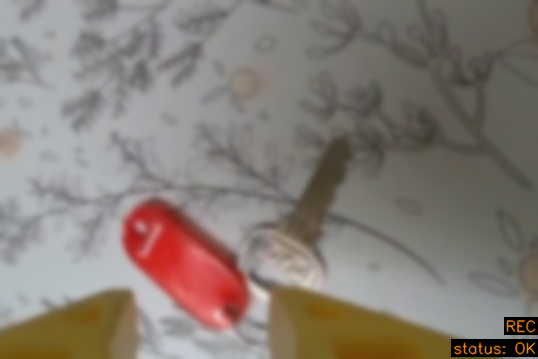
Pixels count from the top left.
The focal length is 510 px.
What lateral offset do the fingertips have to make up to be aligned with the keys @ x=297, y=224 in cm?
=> 3 centimeters right
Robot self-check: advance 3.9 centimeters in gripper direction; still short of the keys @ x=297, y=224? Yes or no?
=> yes
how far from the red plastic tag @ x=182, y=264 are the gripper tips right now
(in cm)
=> about 7 centimeters
